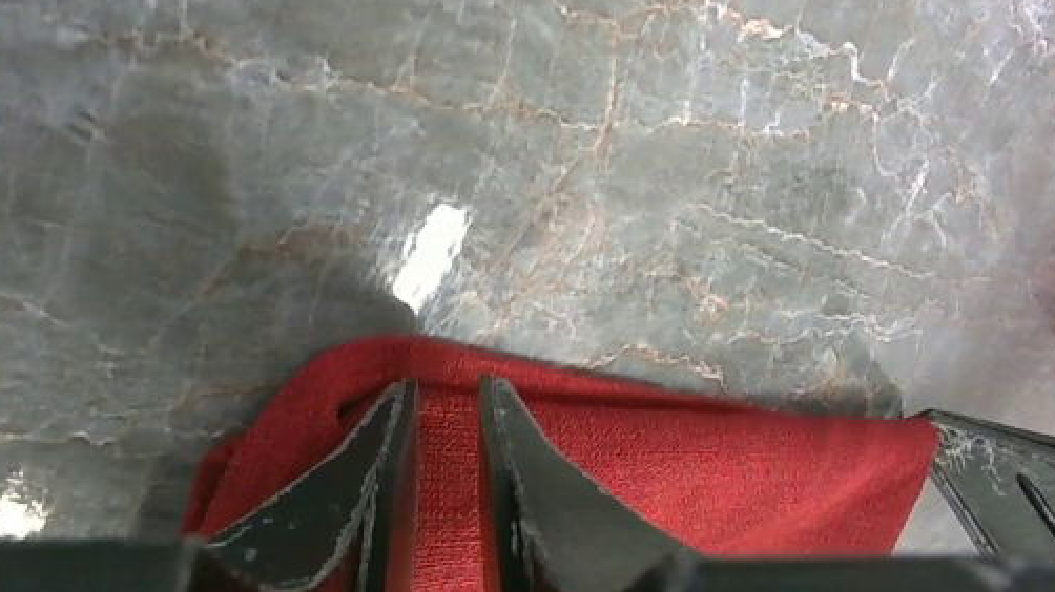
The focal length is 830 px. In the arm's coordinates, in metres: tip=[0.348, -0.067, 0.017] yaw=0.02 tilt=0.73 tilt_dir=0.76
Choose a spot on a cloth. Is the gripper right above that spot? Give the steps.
Cloth: at (745, 481)
Spot straight below the gripper: (426, 384)
Offset right in the picture ≈ 0.093 m
Offset up in the picture ≈ -0.055 m
Picture right, in the arm's axes = (cos(yaw), sin(yaw)) = (cos(0.02), sin(0.02)) = (1.000, 0.020)
Picture up, in the arm's axes = (-sin(yaw), cos(yaw)) = (-0.020, 1.000)
Move = offset right × picture right + offset up × picture up = 0.093 × (1.000, 0.020) + (-0.055) × (-0.020, 1.000) = (0.094, -0.053) m
Goal = tip + move = (0.348, -0.067) + (0.094, -0.053) = (0.442, -0.120) m
Length of the move = √(0.094² + (-0.053)²) = 0.108 m
Lined up (within 0.02 m)? 0.108 ≥ 0.02, so no
